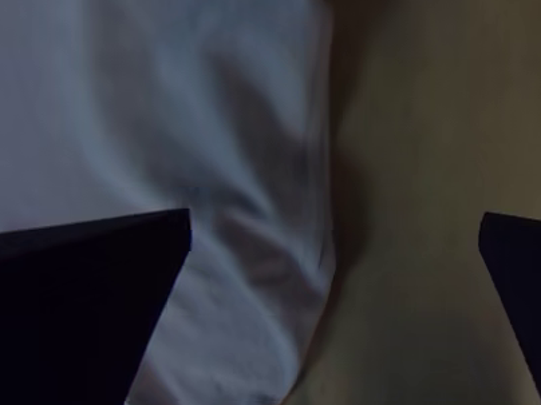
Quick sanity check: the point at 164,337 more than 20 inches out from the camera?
nope
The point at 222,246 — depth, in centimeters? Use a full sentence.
The distance between the lens and the point at 222,246 is 18.9 centimeters.
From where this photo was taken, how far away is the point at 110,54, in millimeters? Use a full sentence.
The point at 110,54 sits 200 millimeters from the camera.
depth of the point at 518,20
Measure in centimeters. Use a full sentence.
Along the camera's viewing axis, the point at 518,20 is 15.5 centimeters out.
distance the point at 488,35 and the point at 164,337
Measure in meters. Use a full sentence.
From the point at 488,35 to the point at 164,337 it is 0.216 meters.
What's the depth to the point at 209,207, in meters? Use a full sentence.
The distance between the lens and the point at 209,207 is 0.188 meters.
